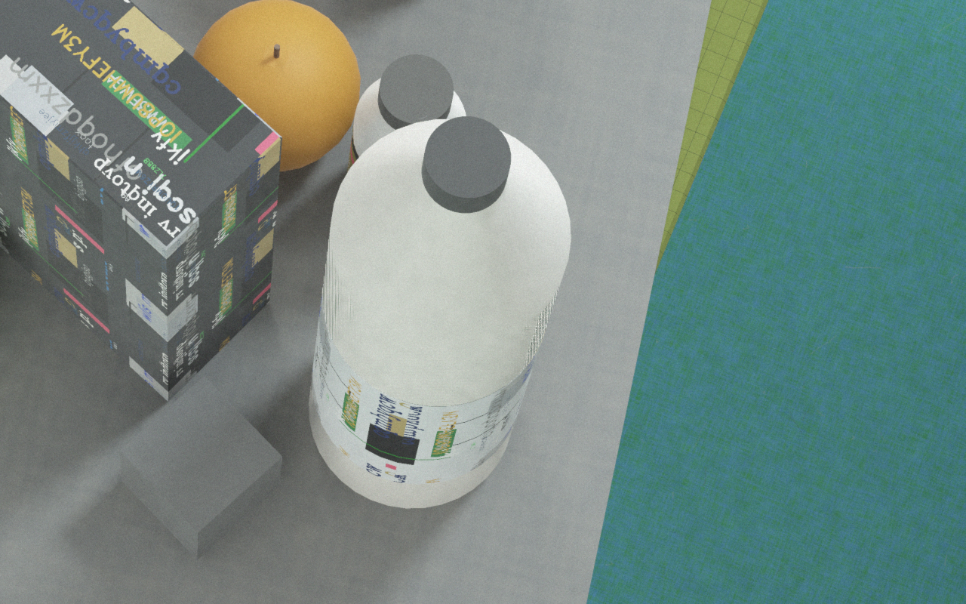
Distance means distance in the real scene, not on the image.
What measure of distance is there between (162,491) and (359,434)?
0.09 meters

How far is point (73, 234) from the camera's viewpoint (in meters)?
1.38

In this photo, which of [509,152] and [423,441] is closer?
[509,152]

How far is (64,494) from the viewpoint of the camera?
1.47 metres

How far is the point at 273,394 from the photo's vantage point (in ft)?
4.89

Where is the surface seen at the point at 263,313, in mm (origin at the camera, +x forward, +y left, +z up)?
(1501, 95, -5)

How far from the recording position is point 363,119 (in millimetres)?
1430

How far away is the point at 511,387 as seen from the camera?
1351 millimetres

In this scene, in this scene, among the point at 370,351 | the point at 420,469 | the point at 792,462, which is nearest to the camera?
the point at 370,351

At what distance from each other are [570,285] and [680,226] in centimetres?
86.4

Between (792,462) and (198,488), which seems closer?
(198,488)

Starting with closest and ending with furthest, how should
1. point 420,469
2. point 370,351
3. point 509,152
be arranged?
point 509,152, point 370,351, point 420,469

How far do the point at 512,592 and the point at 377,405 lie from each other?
15.5cm

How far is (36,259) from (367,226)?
0.26 meters

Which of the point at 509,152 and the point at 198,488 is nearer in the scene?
the point at 509,152

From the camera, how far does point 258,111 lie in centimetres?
146.4

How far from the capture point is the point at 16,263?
59.02 inches

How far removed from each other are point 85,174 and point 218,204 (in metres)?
0.05

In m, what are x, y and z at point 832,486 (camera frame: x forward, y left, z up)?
(2.326, -0.233, -0.123)

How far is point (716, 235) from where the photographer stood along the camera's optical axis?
7.789ft

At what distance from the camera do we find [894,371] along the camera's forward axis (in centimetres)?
235.5

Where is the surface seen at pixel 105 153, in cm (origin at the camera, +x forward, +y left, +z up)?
(130.3, 14.1, 5.5)

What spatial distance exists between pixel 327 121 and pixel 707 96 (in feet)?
0.60
